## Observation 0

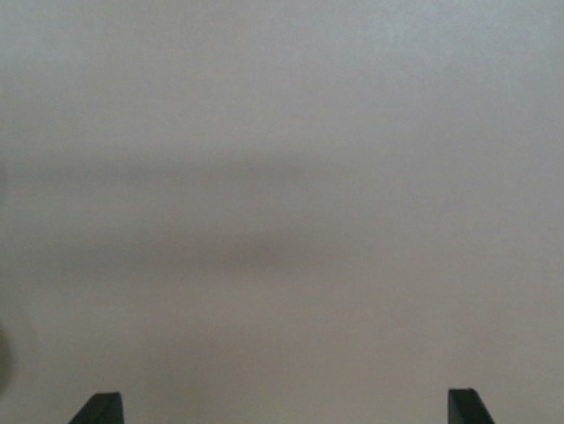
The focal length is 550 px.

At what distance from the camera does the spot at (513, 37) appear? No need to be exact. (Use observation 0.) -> 568 millimeters
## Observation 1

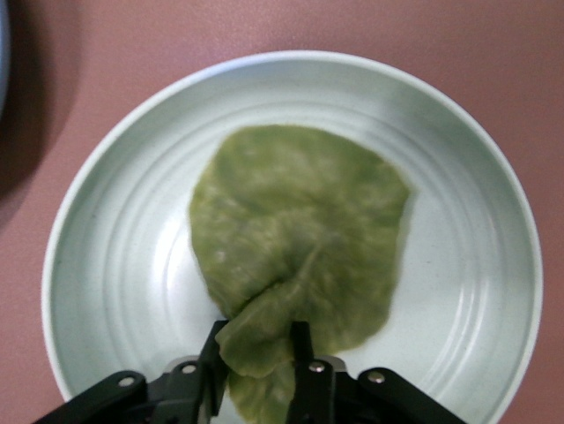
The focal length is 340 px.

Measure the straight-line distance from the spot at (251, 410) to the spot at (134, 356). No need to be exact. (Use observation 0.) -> 163 millimeters
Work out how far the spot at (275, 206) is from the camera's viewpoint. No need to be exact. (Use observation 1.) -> 140 millimeters
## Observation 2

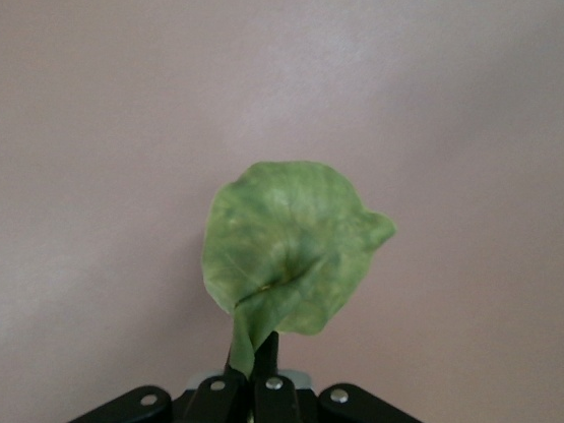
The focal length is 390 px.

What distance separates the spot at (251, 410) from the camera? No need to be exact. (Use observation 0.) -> 717 millimeters
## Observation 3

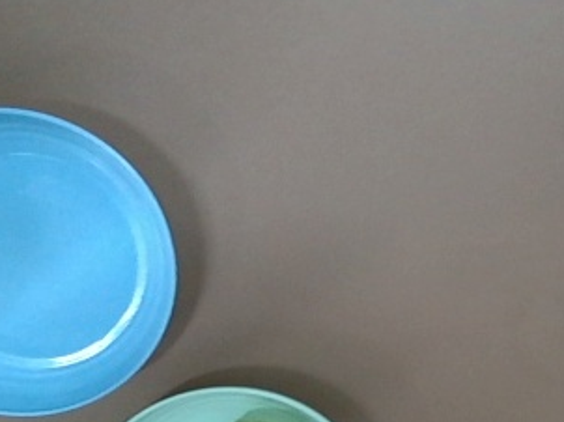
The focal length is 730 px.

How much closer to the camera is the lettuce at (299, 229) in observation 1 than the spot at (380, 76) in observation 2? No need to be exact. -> 214 millimeters
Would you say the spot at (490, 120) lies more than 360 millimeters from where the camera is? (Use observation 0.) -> yes
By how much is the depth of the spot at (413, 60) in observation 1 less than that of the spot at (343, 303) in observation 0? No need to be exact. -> 516 millimeters
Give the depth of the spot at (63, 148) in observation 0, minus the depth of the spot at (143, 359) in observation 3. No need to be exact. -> 181 millimeters
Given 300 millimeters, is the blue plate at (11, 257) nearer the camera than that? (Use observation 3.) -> no
